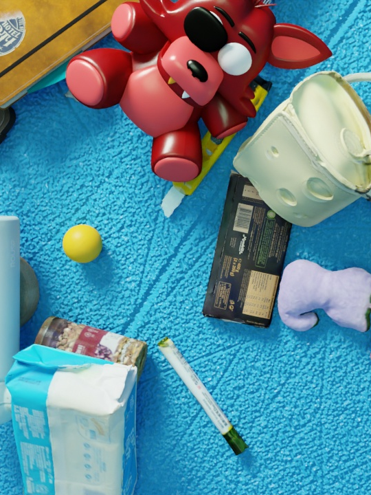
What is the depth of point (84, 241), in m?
0.636
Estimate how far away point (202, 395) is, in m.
0.660
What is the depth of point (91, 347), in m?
0.628
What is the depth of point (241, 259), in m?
0.643
